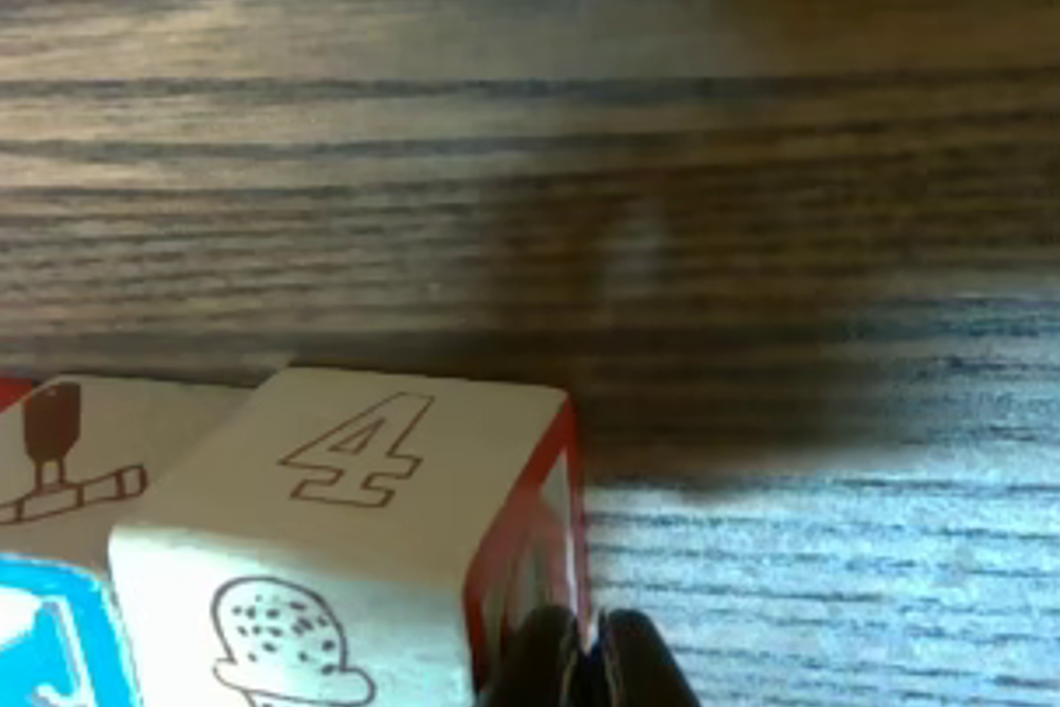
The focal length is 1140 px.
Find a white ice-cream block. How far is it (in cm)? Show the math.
Pixel: (355, 537)
Edge pixels: (116, 590), (517, 621)
Apparent size = √((517 − 116)² + (621 − 590)²) = 402 px
Real size ≈ 3.2 cm
Distance from the camera = focal length × real size ÷ apparent size = 1140 × 3.2 ÷ 402 = 9.1 cm
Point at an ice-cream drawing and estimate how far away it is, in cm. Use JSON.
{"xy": [285, 645], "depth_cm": 8.8}
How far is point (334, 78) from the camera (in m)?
0.101
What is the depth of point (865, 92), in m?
0.090
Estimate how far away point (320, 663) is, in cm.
8.8
